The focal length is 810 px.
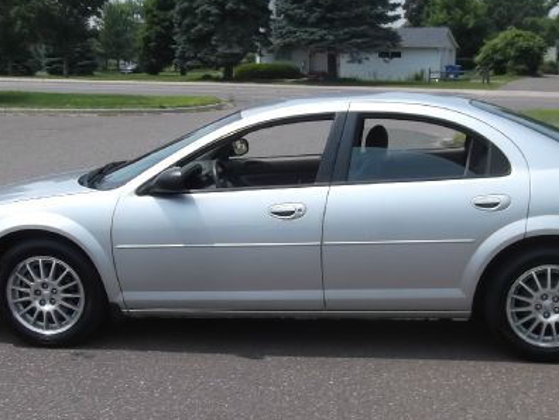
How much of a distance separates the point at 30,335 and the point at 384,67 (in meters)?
56.8

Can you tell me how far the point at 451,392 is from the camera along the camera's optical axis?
4.25 meters

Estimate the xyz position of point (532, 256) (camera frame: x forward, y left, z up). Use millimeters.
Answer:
(4542, -1447, -265)

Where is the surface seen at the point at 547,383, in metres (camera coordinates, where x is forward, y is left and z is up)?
(4.34, -1.47, -0.95)

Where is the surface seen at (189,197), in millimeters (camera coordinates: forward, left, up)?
(4878, 535, 74)

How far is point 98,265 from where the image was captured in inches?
194

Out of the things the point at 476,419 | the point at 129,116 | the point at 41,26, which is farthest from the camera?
the point at 41,26

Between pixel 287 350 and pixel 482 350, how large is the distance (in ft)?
3.95

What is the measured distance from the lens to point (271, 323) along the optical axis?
18.2 ft

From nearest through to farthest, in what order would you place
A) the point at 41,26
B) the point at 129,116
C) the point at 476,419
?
the point at 476,419, the point at 129,116, the point at 41,26

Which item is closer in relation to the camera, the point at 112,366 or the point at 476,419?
the point at 476,419

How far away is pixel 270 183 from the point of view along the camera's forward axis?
5.19 m

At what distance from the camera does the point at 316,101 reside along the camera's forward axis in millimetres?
5171

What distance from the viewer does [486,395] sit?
165 inches

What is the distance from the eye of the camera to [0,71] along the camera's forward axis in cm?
6454

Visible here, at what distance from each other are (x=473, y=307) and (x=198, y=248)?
167 centimetres

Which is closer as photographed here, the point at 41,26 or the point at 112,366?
the point at 112,366

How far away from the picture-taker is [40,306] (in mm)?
5059

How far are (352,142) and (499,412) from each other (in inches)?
70.9

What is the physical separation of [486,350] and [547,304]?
20.3 inches

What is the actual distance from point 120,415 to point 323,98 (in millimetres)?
2355

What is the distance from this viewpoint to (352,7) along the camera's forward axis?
163 feet

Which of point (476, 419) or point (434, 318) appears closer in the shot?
point (476, 419)
